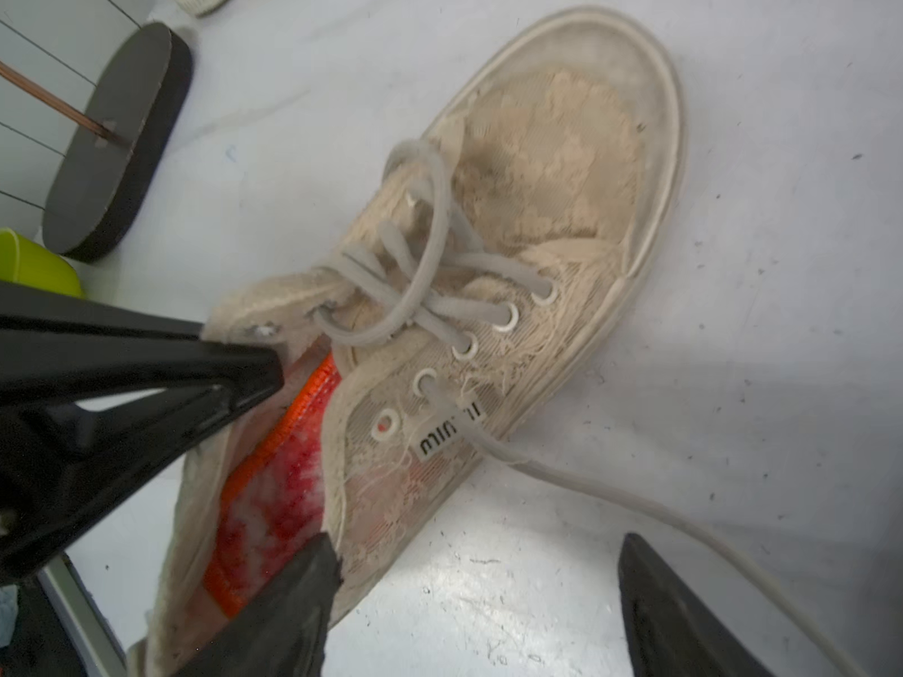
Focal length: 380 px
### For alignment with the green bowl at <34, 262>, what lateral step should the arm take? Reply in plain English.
0.352 m left, approximately.

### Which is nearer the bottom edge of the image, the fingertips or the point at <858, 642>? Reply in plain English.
The point at <858, 642> is closer to the bottom edge than the fingertips.

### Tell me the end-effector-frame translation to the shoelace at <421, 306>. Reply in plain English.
Move the gripper 0.018 m left, 0.044 m up and 0.045 m forward.

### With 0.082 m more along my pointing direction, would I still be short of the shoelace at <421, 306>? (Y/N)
N.

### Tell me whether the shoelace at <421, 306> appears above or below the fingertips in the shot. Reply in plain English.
The shoelace at <421, 306> appears above the fingertips in the shot.

